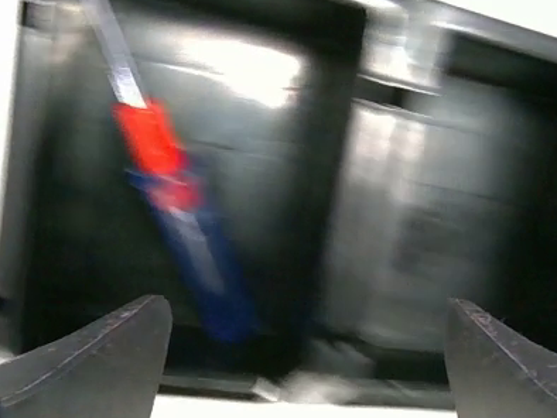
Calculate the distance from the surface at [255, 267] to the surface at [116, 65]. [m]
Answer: 0.111m
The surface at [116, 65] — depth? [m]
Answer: 0.252m
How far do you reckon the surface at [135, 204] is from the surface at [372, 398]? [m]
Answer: 0.147m
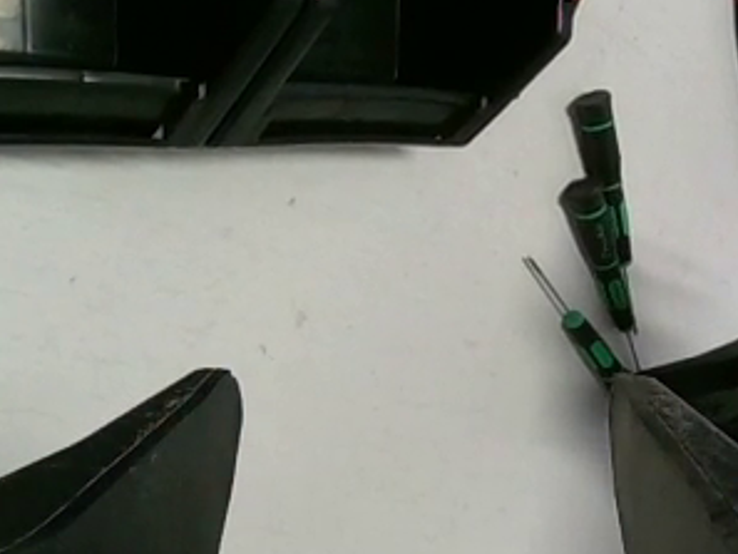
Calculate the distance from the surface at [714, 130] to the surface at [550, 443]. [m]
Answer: 0.227m
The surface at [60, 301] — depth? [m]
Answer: 0.310m
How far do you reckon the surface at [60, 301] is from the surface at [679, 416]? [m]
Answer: 0.233m
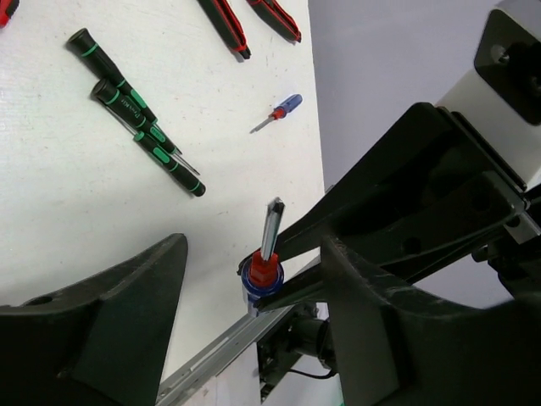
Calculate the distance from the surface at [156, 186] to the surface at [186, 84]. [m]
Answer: 0.125m
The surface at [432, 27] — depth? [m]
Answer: 0.626m
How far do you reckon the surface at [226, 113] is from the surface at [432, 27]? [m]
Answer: 0.457m
